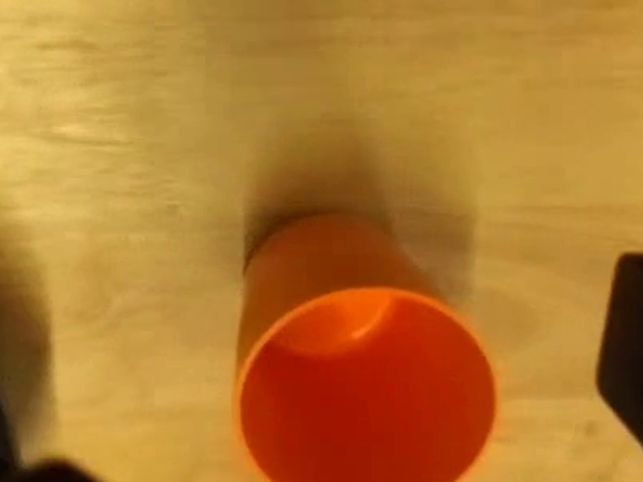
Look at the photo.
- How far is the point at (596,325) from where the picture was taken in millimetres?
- The camera is 452 mm from the point at (596,325).
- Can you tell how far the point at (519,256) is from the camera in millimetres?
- Approximately 436 mm.
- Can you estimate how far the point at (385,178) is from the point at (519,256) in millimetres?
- I get 57 mm.
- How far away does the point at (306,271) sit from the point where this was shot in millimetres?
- It's roughly 373 mm from the lens.
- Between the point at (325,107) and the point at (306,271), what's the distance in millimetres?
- Estimated: 63 mm.
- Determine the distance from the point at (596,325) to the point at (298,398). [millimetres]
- Approximately 115 mm.
